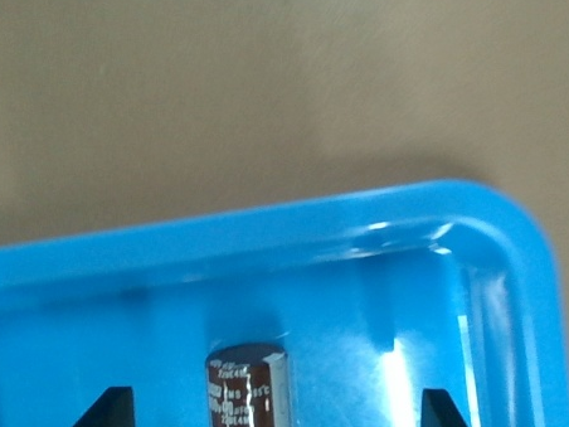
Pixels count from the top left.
What distance is the capacitor from the camera at? Answer 'can't see it' if you can't see it.
Answer: About 162 mm.
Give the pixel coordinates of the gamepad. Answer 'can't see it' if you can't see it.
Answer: can't see it
